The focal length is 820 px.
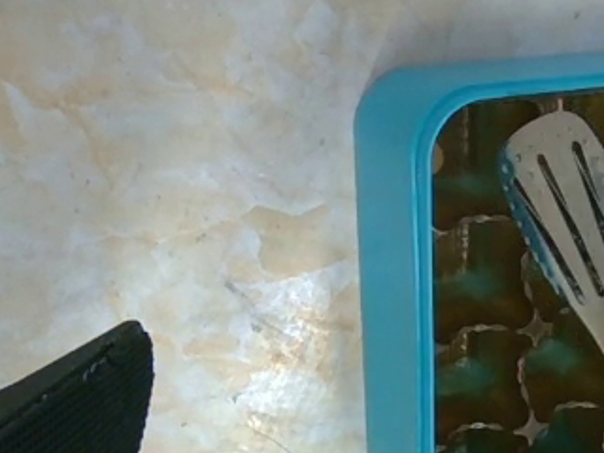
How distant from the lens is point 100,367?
12.6 centimetres

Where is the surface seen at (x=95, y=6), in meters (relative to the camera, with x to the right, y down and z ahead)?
(-0.065, -0.070, 0.269)

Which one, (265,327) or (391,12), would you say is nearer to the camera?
(391,12)

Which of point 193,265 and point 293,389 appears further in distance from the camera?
point 293,389

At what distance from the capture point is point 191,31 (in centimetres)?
27.9

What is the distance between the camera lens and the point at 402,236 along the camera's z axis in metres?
0.272

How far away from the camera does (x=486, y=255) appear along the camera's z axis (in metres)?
0.291

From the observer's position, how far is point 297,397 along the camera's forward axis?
330 millimetres

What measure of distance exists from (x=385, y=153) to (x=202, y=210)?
6.9 cm

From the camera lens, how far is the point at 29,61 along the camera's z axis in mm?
268

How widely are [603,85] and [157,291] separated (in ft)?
0.561

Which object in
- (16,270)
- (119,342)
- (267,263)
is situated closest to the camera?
(119,342)

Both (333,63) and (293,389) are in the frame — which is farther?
(293,389)

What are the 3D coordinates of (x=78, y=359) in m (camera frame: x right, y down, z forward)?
(-0.033, 0.020, 0.125)

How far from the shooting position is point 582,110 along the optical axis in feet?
0.930

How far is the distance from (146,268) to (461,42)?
144 millimetres

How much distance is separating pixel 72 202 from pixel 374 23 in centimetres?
12.3

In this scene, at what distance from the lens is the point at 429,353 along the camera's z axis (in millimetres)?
274

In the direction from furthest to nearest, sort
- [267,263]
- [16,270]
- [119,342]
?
1. [267,263]
2. [16,270]
3. [119,342]

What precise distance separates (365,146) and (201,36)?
0.225 feet

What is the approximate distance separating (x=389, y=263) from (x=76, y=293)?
110 mm

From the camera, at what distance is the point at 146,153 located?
0.941ft

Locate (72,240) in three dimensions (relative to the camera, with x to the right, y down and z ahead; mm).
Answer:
(-77, 5, 288)
